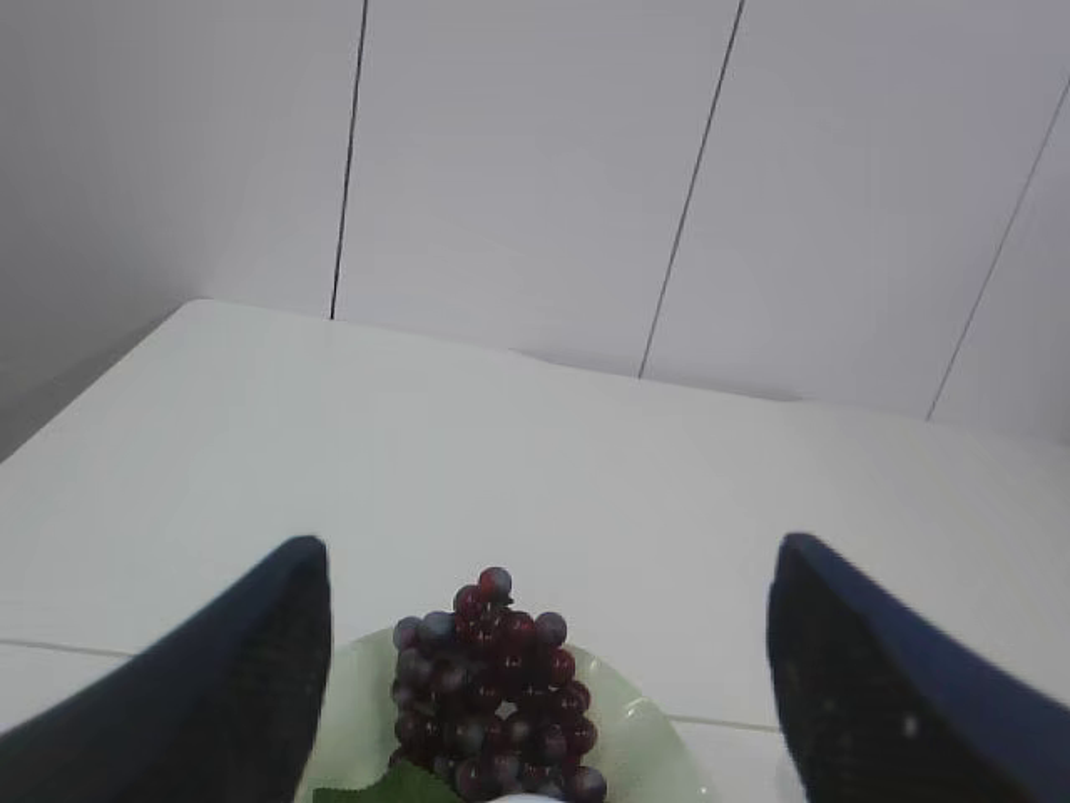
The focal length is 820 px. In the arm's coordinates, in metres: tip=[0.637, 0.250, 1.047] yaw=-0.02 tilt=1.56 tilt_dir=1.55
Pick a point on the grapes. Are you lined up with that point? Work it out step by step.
Grapes: pixel (500, 688)
Going straight down, the gripper lands: below the picture
Offset right in the picture ≈ 0.027 m
Offset up in the picture ≈ 0.205 m
Picture right, in the arm's axes = (cos(yaw), sin(yaw)) = (cos(-0.02), sin(-0.02)) = (1.000, -0.020)
Picture up, in the arm's axes = (-sin(yaw), cos(yaw)) = (0.020, 1.000)
Move = offset right · picture right + offset up · picture up = 0.027 · (1.000, -0.020) + 0.205 · (0.020, 1.000) = (0.031, 0.204) m
Goal = tip + move = (0.637, 0.250) + (0.031, 0.204) = (0.668, 0.454) m
Distance to move = √(0.031² + 0.204²) = 0.206 m
Lined up (within 0.02 m)? 0.206 ≥ 0.02, so no
